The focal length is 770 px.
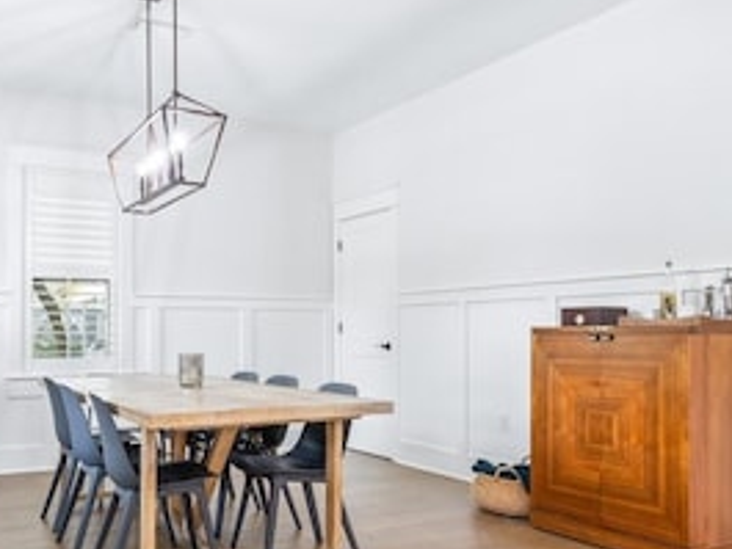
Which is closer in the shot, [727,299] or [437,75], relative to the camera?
[727,299]

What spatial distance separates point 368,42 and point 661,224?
200 centimetres

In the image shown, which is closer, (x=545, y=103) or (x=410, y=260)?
(x=545, y=103)

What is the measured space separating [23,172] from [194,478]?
345cm

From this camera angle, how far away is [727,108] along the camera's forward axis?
3.79 m

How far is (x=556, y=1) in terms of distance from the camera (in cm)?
426

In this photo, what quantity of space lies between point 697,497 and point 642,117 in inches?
77.7

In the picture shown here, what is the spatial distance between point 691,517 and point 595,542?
551mm

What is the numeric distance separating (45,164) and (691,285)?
14.3 feet

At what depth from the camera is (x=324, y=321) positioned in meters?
6.76

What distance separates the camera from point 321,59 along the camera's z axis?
4.99m

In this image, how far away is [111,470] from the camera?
2929 millimetres

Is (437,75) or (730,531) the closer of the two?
(730,531)

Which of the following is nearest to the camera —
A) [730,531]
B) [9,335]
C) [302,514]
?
[730,531]

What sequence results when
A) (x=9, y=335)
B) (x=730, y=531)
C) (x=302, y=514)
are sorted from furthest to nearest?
(x=9, y=335) → (x=302, y=514) → (x=730, y=531)

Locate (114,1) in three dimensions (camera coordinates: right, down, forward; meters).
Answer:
(-1.34, -1.43, 4.05)

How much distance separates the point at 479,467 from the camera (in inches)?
179

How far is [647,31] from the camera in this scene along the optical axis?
4.18 metres

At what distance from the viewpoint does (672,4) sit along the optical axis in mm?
4063

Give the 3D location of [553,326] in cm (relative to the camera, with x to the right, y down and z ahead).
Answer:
(99, 29, 418)

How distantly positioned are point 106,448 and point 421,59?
328 cm

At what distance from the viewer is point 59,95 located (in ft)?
18.3

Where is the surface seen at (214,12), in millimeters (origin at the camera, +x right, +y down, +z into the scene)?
(-842, -1410, 4211)
